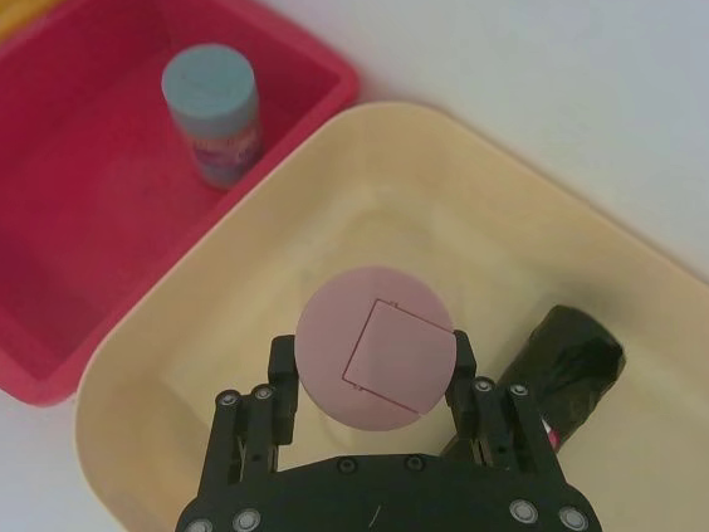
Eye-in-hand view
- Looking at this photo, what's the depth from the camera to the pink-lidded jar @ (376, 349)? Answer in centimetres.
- 15.0 cm
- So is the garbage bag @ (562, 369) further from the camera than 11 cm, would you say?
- yes
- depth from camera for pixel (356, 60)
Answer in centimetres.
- 29.5 cm
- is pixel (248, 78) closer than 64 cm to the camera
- yes
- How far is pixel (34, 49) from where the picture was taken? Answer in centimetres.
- 28.4 cm
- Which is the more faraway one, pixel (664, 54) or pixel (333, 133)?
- pixel (333, 133)
